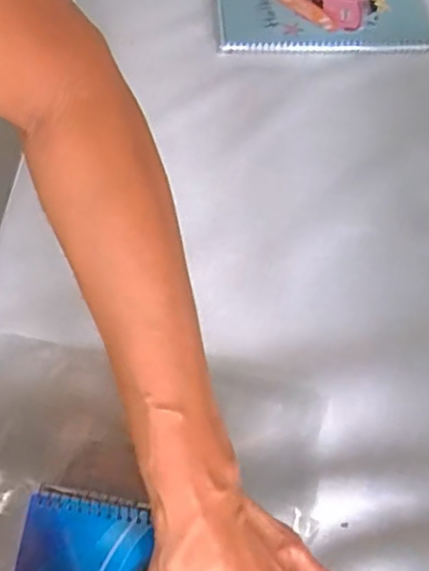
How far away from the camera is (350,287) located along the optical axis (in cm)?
52.5

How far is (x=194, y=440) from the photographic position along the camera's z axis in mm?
310

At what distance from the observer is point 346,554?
17.86 inches

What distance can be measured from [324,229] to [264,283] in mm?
75

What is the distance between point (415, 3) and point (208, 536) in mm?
599

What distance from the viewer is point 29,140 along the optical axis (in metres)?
0.287

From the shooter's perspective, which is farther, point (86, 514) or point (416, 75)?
point (416, 75)

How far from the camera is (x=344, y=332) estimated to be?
20.10 inches

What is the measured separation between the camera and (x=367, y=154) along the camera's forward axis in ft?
1.942

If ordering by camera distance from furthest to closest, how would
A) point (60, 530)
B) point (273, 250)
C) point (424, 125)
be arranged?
point (424, 125) → point (273, 250) → point (60, 530)

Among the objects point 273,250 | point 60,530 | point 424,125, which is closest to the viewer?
point 60,530

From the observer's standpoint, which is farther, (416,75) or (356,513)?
(416,75)

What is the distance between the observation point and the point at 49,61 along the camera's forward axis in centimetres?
26.4

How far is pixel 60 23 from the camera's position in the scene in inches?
10.62

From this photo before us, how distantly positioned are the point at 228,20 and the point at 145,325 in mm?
451

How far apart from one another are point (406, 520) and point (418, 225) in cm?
23.9

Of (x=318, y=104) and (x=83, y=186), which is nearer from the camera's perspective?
(x=83, y=186)

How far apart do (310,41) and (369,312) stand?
0.293 m

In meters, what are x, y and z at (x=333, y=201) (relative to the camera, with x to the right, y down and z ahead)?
(0.105, -0.076, 0.559)

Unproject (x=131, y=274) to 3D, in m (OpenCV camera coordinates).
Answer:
(-0.040, -0.006, 0.294)

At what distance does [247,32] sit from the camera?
62.2cm

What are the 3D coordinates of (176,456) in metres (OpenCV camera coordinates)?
(-0.019, 0.083, 0.306)

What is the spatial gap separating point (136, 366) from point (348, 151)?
37.3 centimetres
